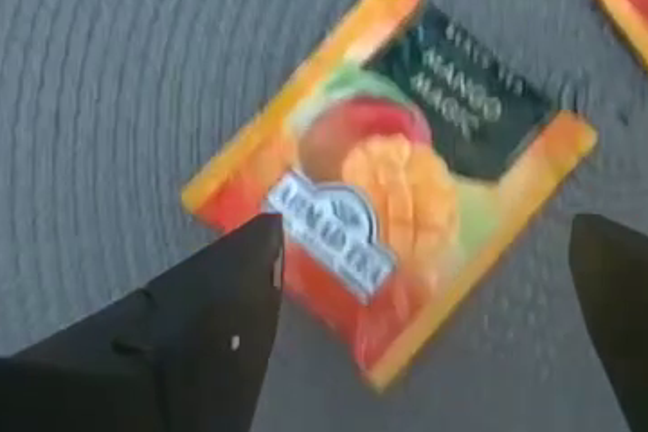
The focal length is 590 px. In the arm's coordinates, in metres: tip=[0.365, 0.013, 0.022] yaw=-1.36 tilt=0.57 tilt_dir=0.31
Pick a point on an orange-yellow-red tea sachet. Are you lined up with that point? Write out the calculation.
Orange-yellow-red tea sachet: at (409, 150)
Where the gripper would land: (432, 242)
Offset right in the picture ~ -0.006 m
Offset up in the picture ~ 0.022 m
Picture right, in the arm's axes = (cos(yaw), sin(yaw)) = (cos(-1.36), sin(-1.36)) = (0.209, -0.978)
Picture up, in the arm's axes = (-sin(yaw), cos(yaw)) = (0.978, 0.209)
Move = offset right * picture right + offset up * picture up = -0.006 * (0.209, -0.978) + 0.022 * (0.978, 0.209) = (0.020, 0.010) m
New position = tip + move = (0.365, 0.013) + (0.020, 0.010) = (0.385, 0.023) m
Length of the move = sqrt(0.020**2 + 0.010**2) = 0.022 m
Lined up (within 0.02 m)? 0.022 >= 0.02, so no
